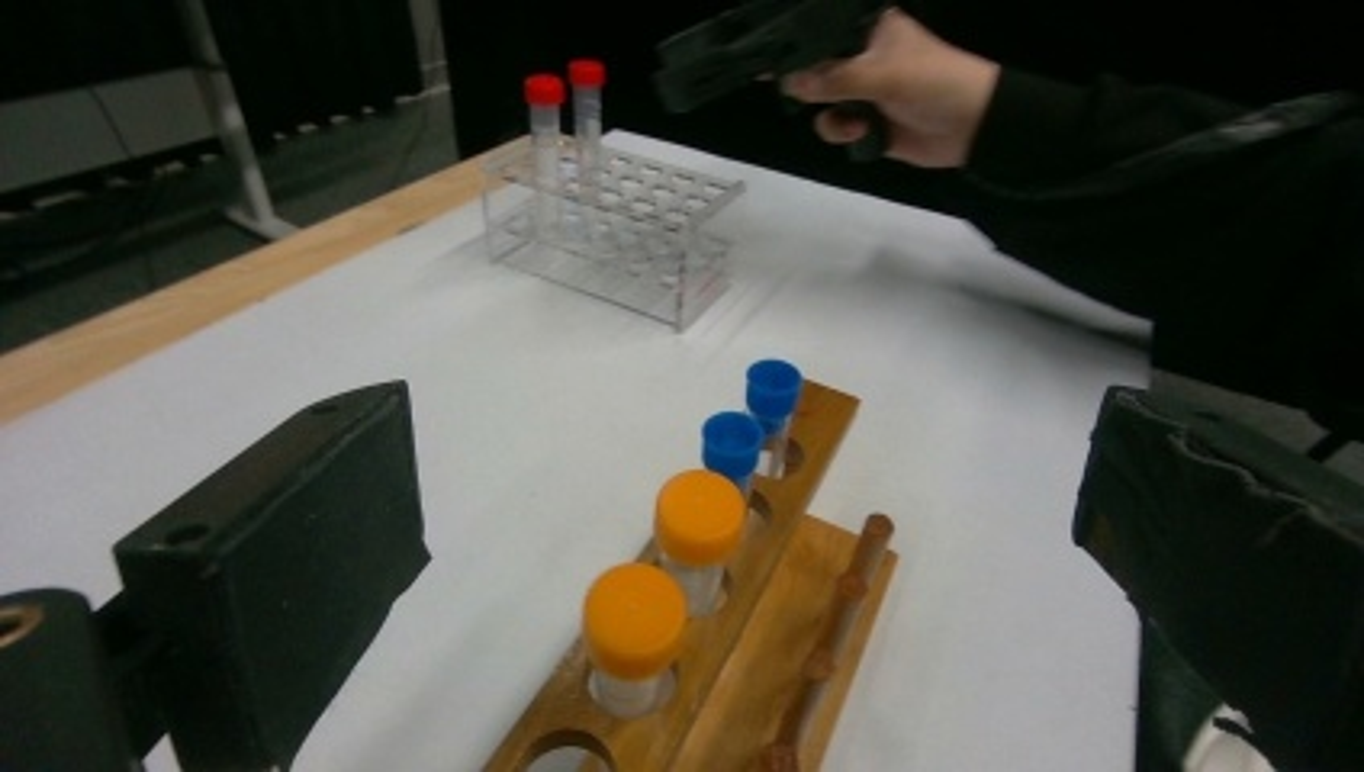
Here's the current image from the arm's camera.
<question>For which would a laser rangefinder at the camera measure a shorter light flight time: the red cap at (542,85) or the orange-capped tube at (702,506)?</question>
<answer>the orange-capped tube</answer>
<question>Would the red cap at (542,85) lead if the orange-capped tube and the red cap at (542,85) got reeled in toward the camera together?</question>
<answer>no</answer>
